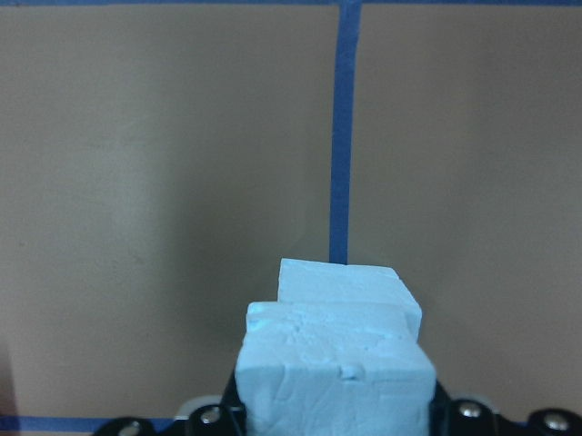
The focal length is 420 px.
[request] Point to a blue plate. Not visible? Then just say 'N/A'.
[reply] N/A
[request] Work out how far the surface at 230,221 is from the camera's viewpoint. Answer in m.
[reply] Roughly 0.226 m from the viewpoint.
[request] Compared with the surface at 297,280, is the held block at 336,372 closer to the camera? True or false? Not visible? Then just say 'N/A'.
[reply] true
